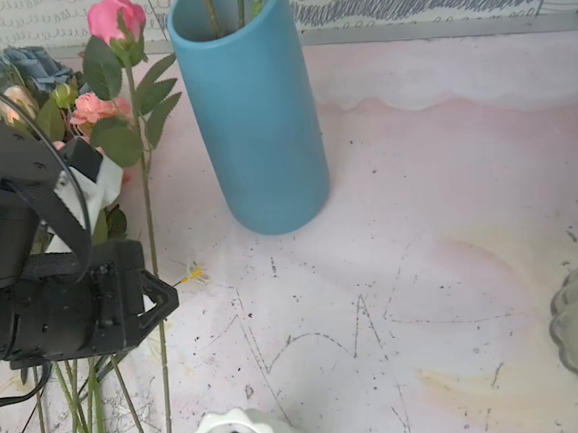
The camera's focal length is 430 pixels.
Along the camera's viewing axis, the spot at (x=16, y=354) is 0.201 m out.
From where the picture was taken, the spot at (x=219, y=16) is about 0.294 m away.
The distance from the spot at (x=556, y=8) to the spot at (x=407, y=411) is 0.383 m.
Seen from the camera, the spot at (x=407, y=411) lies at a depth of 0.356 m.
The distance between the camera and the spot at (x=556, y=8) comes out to 0.510 m.
